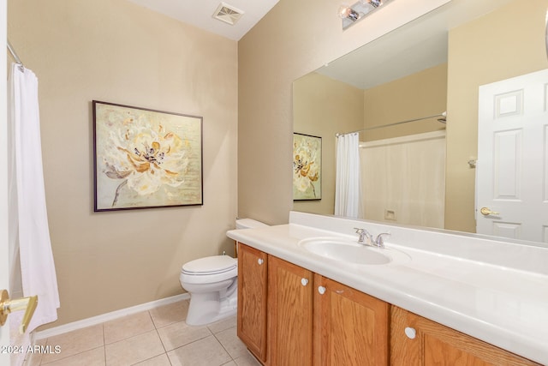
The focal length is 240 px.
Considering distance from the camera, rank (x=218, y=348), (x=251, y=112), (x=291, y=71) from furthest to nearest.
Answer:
(x=251, y=112) → (x=291, y=71) → (x=218, y=348)

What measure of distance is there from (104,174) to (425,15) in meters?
2.44

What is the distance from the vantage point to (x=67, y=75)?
1871 millimetres

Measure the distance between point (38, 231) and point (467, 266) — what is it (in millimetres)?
2215

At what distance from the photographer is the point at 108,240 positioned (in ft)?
6.74

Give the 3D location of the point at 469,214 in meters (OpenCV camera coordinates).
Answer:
(0.88, 0.14, 1.08)

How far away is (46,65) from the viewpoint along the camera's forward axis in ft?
5.90

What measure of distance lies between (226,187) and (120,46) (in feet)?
5.18

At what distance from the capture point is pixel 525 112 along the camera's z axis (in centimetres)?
92

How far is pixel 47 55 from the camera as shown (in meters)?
1.80

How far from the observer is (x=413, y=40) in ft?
4.22

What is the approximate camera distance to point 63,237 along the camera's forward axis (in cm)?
188

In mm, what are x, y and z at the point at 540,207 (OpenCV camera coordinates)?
(1003, 90, 906)

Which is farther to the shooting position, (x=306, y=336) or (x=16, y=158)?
(x=16, y=158)

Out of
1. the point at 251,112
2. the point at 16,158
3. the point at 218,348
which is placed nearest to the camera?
the point at 16,158

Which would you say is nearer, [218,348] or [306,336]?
[306,336]

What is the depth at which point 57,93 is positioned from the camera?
184 centimetres

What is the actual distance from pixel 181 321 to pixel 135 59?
2307 mm

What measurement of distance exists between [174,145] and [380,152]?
72.3 inches

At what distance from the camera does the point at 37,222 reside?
141cm

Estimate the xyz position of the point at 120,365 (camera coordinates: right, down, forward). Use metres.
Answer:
(-0.98, 1.16, 1.54)

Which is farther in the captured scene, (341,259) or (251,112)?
(251,112)

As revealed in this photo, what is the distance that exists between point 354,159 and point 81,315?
95.9 inches
